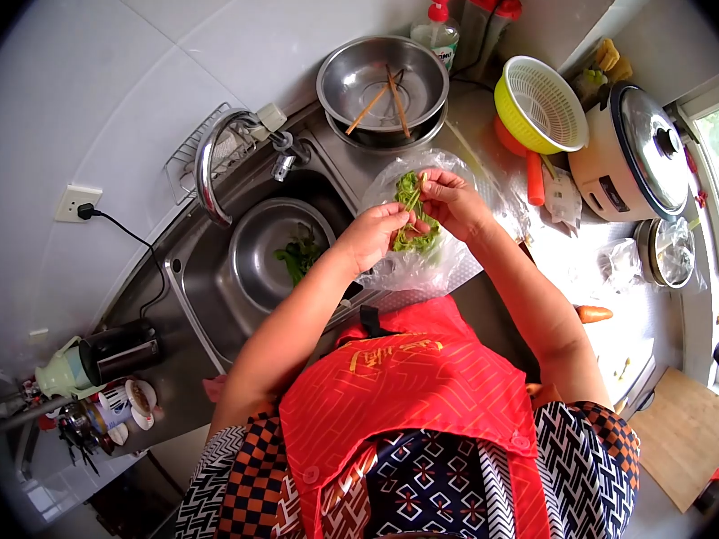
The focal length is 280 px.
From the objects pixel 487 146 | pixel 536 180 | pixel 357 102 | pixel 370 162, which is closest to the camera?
pixel 536 180

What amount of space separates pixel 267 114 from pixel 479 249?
0.38 metres

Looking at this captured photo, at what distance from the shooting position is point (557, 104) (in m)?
0.41

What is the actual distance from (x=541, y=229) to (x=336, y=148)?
1.665 ft

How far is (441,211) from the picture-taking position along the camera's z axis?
1.362ft

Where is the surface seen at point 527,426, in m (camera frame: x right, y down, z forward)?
(0.139, 0.131, 0.171)

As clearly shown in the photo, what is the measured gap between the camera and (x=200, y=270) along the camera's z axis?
72.5 cm

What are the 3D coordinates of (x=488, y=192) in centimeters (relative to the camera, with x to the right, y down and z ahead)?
(27.4, -16.3, 52.9)

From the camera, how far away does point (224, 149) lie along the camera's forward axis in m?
0.37

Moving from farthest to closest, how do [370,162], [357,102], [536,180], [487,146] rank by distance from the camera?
[370,162]
[487,146]
[357,102]
[536,180]

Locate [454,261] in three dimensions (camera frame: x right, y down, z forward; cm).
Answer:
(16.3, -1.3, 45.6)

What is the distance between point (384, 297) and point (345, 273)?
21.8 centimetres

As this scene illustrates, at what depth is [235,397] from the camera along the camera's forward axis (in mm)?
268

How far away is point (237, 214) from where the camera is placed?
71.3cm

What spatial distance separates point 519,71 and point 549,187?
26.8cm

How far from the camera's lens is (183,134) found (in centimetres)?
37.3

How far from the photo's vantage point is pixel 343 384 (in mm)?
247

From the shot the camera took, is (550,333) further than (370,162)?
No

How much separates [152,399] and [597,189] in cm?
135.2

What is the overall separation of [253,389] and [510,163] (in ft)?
2.13

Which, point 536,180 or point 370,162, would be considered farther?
point 370,162

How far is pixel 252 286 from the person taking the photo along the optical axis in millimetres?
750
